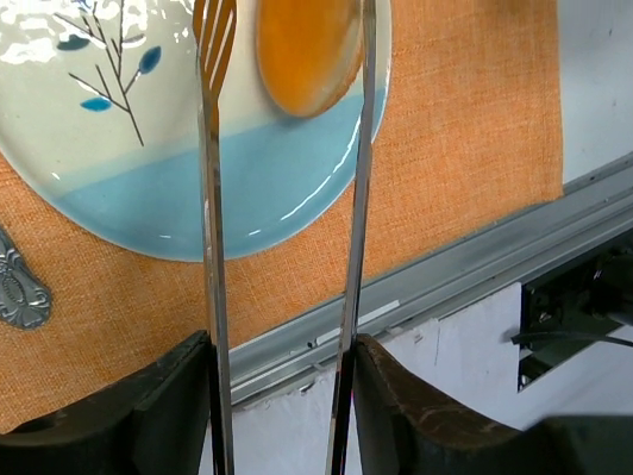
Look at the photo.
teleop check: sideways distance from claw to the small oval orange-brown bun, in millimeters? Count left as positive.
-9
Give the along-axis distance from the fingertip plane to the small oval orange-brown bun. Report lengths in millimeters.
130
